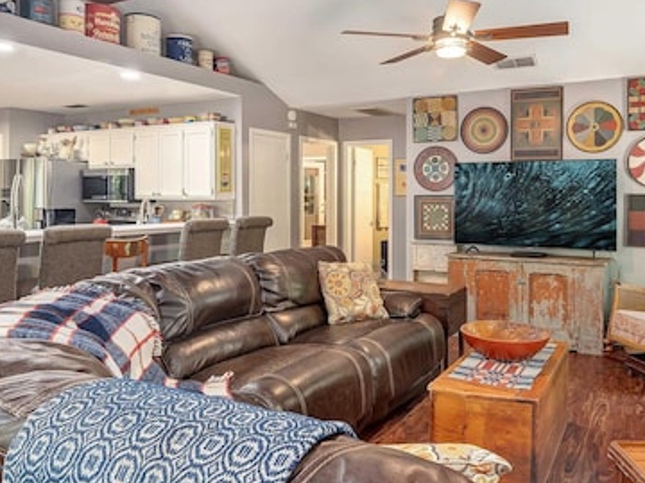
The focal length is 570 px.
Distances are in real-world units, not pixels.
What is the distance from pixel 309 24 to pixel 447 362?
10.2ft

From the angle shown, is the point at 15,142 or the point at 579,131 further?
the point at 15,142

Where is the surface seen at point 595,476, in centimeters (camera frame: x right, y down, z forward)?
(126, 107, 262)

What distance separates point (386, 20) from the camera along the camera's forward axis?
4.60m

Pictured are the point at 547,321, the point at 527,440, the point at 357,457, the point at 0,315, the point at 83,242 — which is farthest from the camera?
the point at 547,321

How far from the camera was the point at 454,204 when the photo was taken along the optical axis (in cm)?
557

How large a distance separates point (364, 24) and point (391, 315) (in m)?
2.55

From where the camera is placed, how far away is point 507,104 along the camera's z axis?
17.4ft

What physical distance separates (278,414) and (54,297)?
1468 millimetres

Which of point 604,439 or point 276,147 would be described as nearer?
point 604,439

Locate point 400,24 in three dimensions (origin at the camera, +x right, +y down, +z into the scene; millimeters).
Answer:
(654, -1818, 4589)

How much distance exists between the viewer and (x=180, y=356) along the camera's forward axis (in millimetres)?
2732

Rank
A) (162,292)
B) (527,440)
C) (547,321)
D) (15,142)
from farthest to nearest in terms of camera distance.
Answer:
(15,142) > (547,321) > (162,292) > (527,440)

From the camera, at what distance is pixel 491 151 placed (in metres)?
5.42

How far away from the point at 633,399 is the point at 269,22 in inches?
164

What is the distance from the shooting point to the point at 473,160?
18.1 ft

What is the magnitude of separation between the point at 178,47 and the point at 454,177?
9.56 ft

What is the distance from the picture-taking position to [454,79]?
5310mm

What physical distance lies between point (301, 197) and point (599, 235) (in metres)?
3.48

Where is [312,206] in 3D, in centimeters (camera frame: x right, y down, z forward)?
(-13, -53, 835)

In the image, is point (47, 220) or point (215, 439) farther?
point (47, 220)

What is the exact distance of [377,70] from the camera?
543 cm

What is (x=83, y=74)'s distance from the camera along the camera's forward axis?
490 cm
